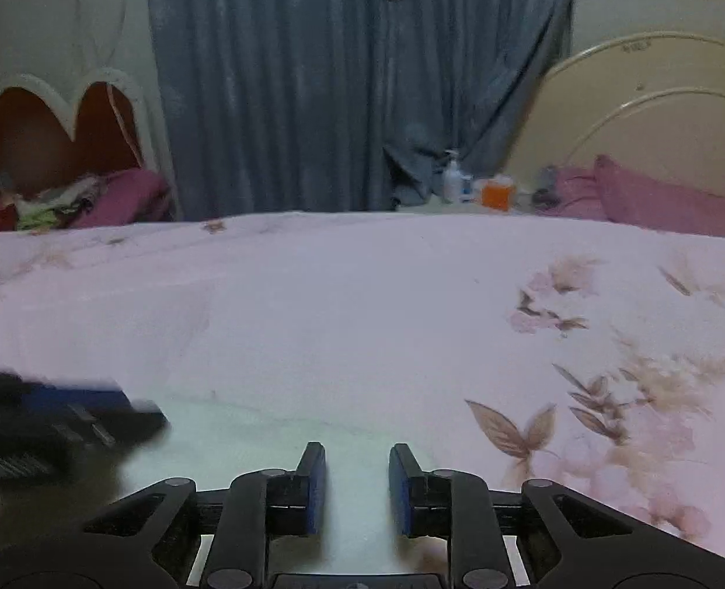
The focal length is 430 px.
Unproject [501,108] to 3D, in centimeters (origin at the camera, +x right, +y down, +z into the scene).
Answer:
(43.9, -60.4, 125.2)

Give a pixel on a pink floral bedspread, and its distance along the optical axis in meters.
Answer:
[358,308], 0.292 meters

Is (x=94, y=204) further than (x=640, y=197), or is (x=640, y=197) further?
(x=94, y=204)

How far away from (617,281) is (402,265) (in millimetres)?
178

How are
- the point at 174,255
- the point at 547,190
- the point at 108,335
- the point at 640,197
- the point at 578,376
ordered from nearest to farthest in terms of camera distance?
the point at 578,376, the point at 108,335, the point at 174,255, the point at 640,197, the point at 547,190

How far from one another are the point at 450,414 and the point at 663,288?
9.21 inches

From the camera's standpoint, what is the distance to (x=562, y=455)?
0.19 metres

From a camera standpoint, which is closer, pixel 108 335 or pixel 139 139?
pixel 108 335

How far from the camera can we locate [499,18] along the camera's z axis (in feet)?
3.65

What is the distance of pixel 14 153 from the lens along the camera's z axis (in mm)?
1466

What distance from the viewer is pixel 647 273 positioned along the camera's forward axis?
0.32 metres

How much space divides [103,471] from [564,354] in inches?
10.97

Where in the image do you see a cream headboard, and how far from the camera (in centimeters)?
[668,121], 116.4 centimeters

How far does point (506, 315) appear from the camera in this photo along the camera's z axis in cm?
28.3

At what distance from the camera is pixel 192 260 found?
35.8 cm

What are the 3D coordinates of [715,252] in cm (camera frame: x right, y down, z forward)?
(37.5, -6.0, 34.9)

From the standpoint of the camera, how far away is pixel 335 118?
4.454ft

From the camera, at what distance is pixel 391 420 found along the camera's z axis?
217 mm

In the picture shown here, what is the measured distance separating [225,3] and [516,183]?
1.14 m
